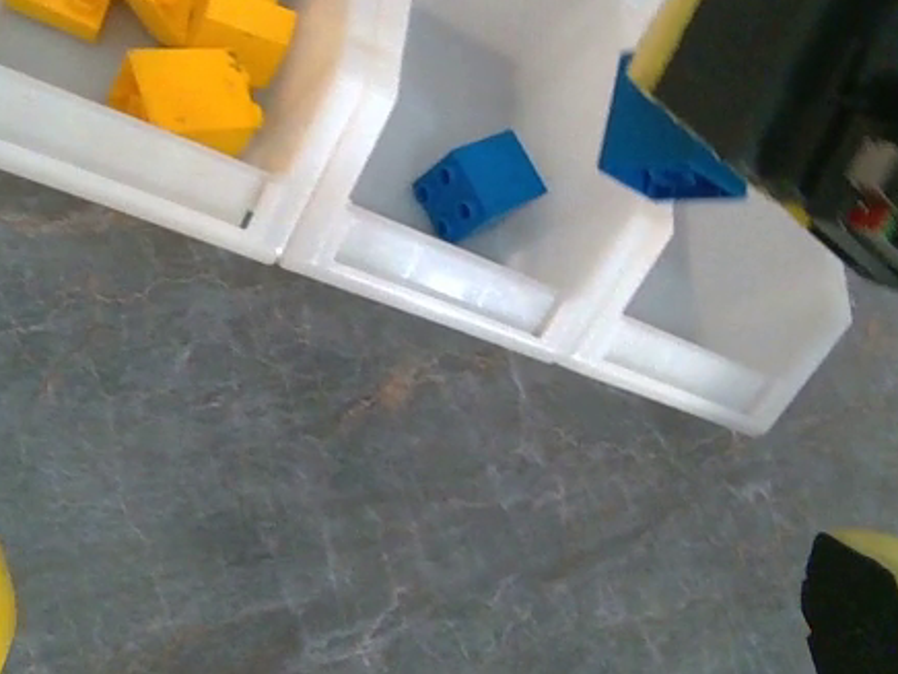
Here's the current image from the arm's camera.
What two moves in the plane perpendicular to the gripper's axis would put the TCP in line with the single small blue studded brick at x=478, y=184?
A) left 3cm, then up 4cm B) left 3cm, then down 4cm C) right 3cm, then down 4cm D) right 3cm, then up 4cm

C) right 3cm, then down 4cm

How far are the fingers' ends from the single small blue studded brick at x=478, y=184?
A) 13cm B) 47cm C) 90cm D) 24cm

D) 24cm

